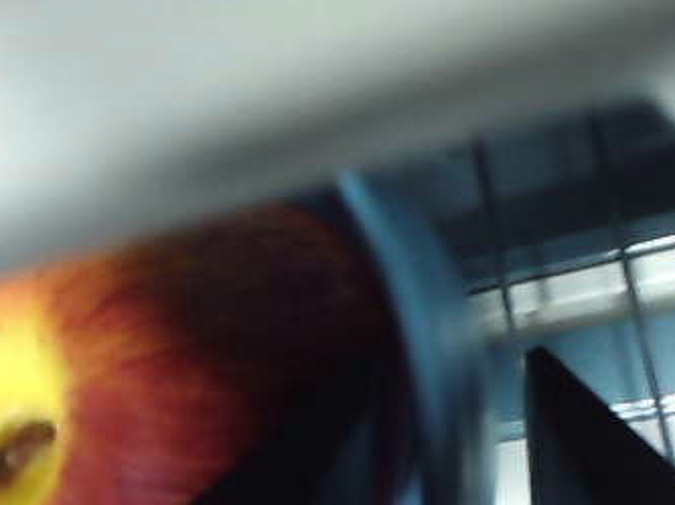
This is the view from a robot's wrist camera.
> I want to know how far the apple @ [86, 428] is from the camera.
approximately 11.8 cm
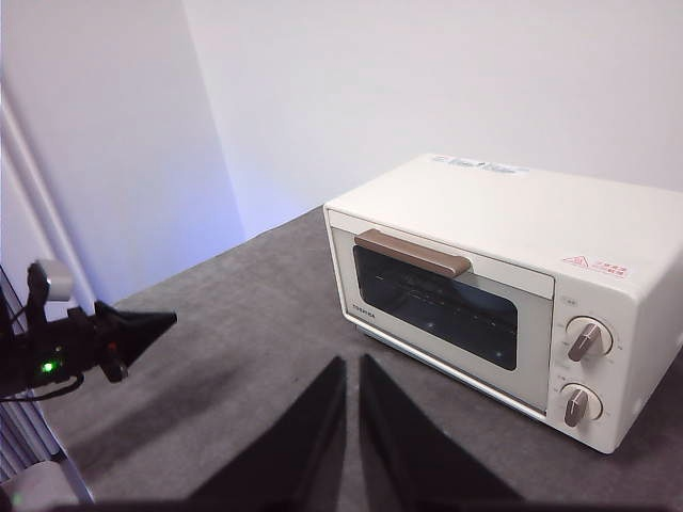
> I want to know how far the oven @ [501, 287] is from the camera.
approximately 44.7 cm
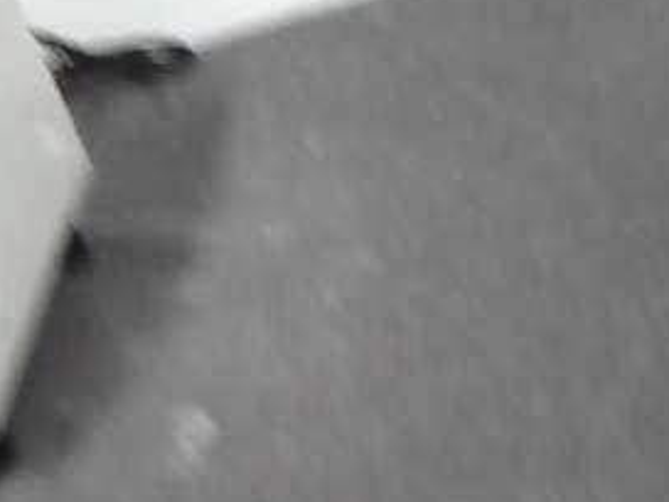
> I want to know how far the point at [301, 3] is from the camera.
approximately 71.3 cm
